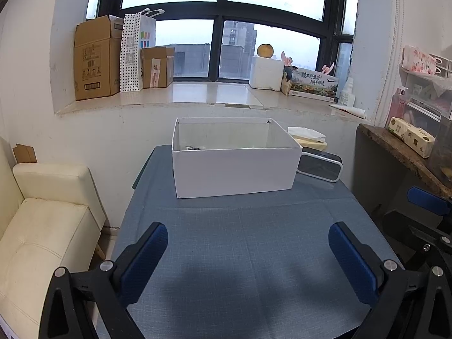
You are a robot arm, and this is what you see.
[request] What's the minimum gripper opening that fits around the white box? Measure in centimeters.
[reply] 27.8 centimeters.
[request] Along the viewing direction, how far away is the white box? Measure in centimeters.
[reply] 39.4 centimeters.
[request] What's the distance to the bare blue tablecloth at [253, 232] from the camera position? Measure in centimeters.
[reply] 36.1 centimeters.
